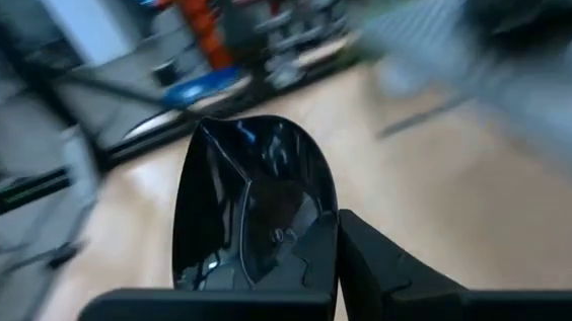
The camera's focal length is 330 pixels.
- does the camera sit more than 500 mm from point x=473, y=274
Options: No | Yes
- No
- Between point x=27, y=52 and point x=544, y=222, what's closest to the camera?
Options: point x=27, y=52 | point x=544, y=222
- point x=544, y=222
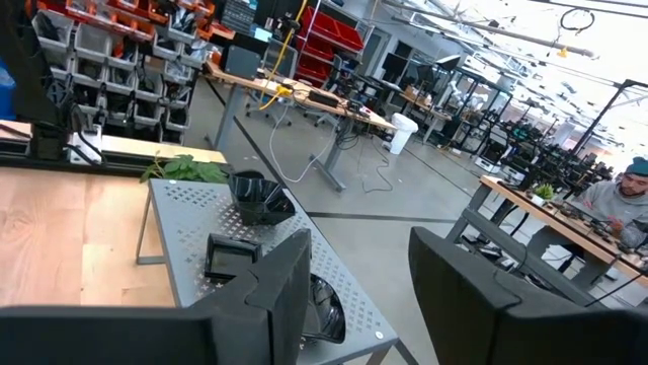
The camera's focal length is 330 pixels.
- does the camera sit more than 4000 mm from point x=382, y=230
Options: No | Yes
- No
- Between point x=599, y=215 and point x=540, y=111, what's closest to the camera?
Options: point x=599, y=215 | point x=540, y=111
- point x=599, y=215
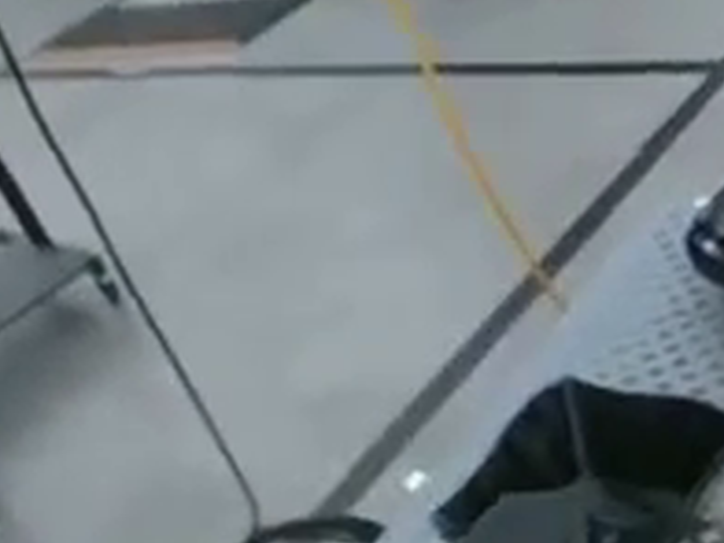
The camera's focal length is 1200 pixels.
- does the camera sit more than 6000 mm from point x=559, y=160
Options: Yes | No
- No
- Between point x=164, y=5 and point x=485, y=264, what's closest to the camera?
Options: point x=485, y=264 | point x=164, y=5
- point x=485, y=264
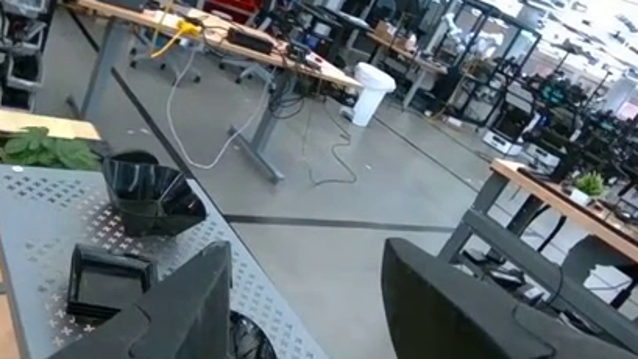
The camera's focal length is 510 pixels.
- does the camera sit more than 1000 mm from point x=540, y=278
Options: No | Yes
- Yes
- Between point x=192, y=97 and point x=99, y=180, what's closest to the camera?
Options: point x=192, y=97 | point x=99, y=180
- point x=99, y=180
